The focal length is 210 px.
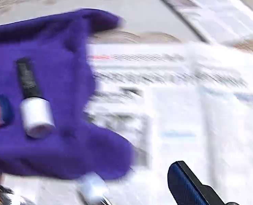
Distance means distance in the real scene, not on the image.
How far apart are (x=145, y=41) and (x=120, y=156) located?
0.178 meters

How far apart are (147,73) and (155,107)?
5.1 centimetres

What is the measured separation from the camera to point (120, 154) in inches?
7.44

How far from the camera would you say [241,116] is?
22.8cm

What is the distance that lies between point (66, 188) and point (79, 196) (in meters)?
0.015

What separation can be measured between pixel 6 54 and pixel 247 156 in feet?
1.159

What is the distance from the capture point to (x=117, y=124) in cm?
22.2

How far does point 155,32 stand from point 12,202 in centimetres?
29.2

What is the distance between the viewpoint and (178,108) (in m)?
0.232

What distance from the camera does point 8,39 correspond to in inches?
11.17

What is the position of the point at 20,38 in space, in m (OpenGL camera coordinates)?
(-0.161, 0.101, -0.286)

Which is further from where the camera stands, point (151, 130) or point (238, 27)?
point (238, 27)

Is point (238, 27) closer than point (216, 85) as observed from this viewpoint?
No

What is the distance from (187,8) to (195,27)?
6.0cm

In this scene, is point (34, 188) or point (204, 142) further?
point (204, 142)

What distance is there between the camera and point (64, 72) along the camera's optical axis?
255 mm

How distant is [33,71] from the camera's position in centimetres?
25.4

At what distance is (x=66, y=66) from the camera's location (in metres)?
0.260

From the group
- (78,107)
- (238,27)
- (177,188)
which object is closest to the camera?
(177,188)

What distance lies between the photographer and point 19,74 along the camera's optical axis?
241 millimetres

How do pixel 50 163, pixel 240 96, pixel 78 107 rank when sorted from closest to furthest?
pixel 50 163
pixel 78 107
pixel 240 96

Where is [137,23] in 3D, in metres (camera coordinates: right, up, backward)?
(0.022, 0.127, -0.323)

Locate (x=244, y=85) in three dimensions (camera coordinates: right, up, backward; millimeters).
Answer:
(163, 23, -254)
